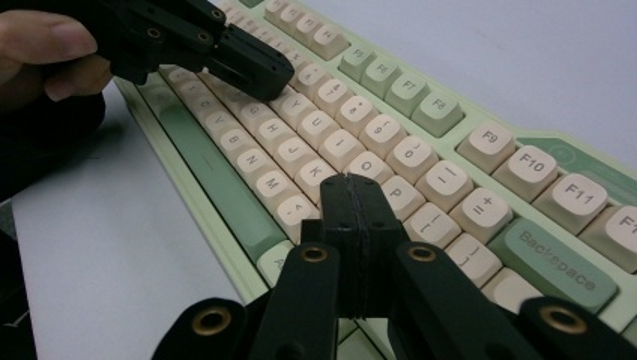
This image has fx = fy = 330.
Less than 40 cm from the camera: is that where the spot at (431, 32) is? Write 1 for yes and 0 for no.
1
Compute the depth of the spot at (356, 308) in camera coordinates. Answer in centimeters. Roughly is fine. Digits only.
8
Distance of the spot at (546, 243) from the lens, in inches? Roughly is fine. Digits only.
5
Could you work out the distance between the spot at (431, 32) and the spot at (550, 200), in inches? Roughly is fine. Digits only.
6
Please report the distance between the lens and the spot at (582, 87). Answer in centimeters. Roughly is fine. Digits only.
19
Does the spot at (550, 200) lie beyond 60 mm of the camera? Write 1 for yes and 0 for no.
1
